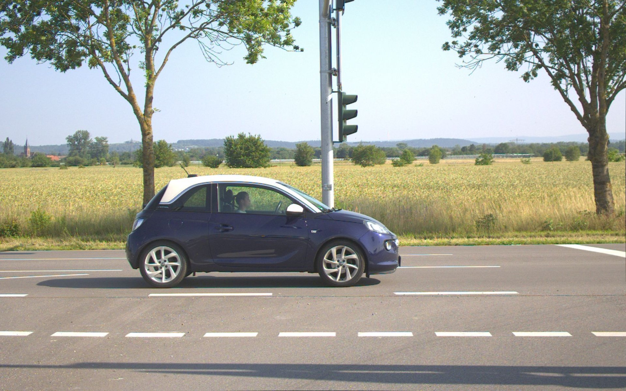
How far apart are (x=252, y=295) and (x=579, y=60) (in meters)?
22.8

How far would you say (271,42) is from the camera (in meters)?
36.1

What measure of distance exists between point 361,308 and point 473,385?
14.7 ft

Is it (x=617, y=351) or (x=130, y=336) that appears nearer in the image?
(x=617, y=351)

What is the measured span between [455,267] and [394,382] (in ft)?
32.7

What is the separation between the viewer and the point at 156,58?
34830mm

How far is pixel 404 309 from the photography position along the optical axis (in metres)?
12.2

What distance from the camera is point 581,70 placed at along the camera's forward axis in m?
34.3

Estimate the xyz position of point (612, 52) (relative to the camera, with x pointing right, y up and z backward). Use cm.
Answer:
(918, 421, -3402)

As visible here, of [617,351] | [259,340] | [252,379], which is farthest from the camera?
[259,340]

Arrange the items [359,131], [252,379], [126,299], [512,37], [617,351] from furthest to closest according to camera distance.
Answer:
[512,37] → [359,131] → [126,299] → [617,351] → [252,379]

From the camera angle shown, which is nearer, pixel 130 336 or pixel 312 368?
pixel 312 368

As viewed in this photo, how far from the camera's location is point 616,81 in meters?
33.4

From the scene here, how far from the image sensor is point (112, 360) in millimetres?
8863

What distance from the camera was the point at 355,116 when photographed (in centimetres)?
2570

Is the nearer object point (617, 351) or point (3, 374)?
point (3, 374)

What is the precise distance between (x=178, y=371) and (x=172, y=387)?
52 centimetres

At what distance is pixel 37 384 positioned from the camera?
794 cm

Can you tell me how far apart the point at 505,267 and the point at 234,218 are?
17.2ft

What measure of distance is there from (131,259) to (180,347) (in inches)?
202

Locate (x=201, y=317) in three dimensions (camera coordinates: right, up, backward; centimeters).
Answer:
(-113, -129, -1152)

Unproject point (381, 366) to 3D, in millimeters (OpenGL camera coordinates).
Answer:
(541, -1330, -8547)

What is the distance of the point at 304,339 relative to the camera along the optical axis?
32.7 feet
